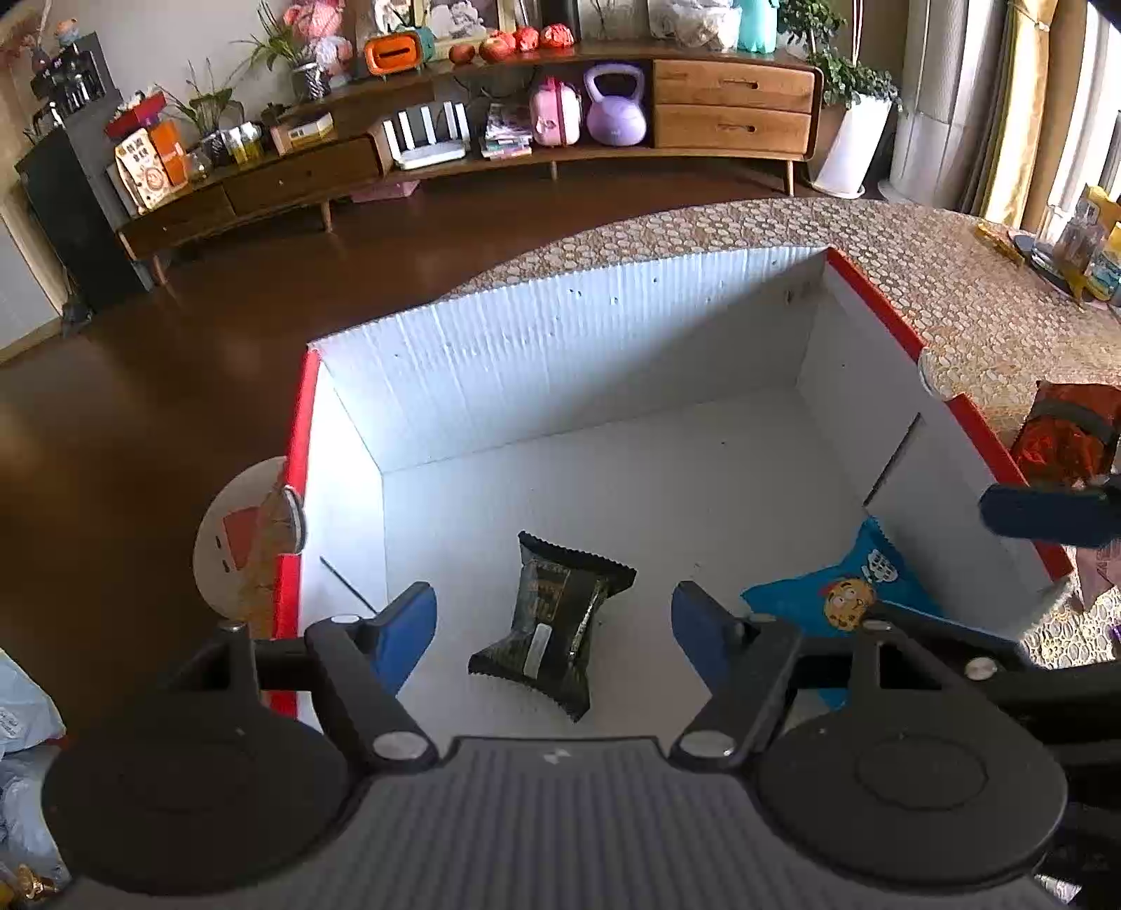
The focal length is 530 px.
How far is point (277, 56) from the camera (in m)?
1.169
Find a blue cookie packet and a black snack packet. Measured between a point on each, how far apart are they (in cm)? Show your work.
Blue cookie packet: at (848, 596), depth ≈ 20.1 cm
Black snack packet: at (553, 622), depth ≈ 21.9 cm
Offset across the image ≈ 13.1 cm
Depth offset = 21.9 - 20.1 = 1.8 cm
Total distance = √(offset across the image² + depth offset²) = √(13.1² + 1.8²) = 13.2 cm
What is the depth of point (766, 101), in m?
1.186
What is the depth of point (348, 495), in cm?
24.3
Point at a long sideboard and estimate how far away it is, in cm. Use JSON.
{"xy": [733, 103], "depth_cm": 120.9}
